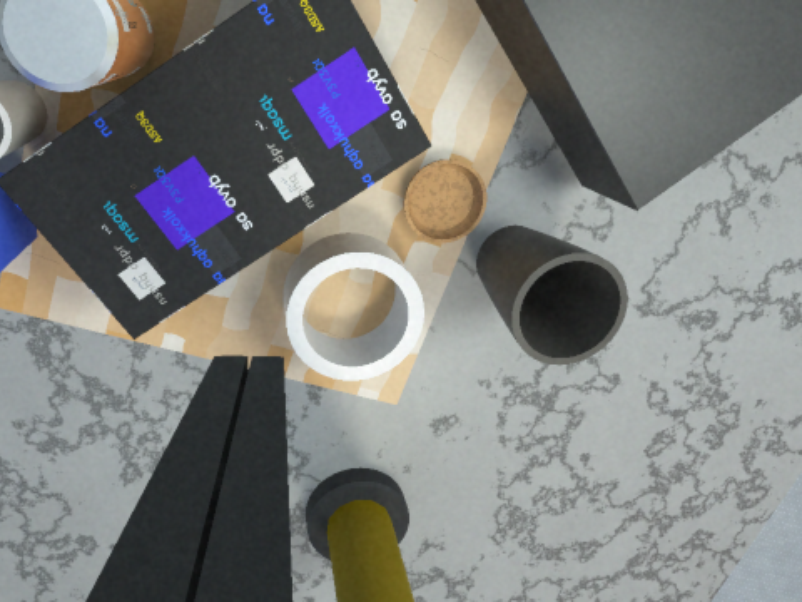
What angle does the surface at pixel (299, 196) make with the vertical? around 90 degrees
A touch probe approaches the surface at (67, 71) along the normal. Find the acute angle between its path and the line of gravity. around 0 degrees
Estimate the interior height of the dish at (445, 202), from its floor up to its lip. around 9mm
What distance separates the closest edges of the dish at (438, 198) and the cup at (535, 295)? around 18mm
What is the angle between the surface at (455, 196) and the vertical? around 90 degrees
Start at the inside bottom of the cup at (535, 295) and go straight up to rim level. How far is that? around 98mm
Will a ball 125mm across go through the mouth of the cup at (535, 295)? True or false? false
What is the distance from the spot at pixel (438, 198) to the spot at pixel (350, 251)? around 87mm
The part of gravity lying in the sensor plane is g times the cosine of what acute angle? around 65 degrees
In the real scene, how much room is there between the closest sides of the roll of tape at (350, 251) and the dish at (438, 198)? around 22mm
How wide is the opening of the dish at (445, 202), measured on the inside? around 56mm
